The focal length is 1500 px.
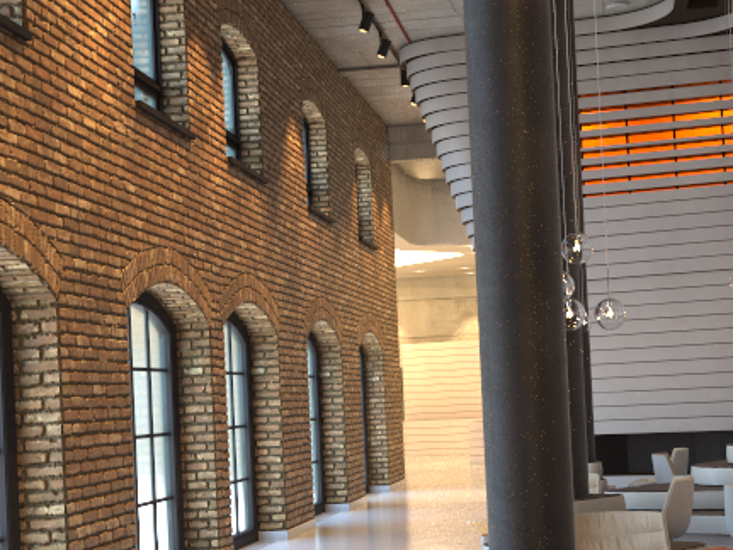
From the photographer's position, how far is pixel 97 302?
10596 millimetres

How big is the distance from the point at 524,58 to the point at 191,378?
769cm

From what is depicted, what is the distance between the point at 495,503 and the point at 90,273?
4.99m

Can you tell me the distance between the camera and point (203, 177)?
540 inches

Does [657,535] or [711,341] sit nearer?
[657,535]

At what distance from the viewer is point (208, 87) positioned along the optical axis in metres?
14.0

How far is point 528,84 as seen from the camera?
6414 mm

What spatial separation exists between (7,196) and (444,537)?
7.83 meters

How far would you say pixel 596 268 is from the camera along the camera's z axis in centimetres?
1912

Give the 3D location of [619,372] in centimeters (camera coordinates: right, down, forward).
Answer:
(322, 124, 1899)

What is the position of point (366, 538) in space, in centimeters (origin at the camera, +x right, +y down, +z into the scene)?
(0, 281, 1583)

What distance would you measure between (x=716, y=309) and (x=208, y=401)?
7658 millimetres

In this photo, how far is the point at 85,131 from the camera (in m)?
10.6

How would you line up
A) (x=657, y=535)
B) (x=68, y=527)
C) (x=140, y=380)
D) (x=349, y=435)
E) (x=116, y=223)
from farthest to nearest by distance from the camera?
(x=349, y=435) → (x=140, y=380) → (x=116, y=223) → (x=68, y=527) → (x=657, y=535)

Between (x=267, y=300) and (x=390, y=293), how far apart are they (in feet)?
30.4

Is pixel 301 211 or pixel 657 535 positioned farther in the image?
pixel 301 211

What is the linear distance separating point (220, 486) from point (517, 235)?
25.4 feet

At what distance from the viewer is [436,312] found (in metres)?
40.4

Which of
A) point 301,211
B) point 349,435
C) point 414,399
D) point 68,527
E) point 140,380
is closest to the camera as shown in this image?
point 68,527

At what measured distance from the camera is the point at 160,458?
13.1 meters

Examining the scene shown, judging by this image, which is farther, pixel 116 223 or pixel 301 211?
pixel 301 211

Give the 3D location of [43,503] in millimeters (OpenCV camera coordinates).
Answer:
(-2111, 1491, 9741)

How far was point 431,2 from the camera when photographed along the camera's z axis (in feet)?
59.0
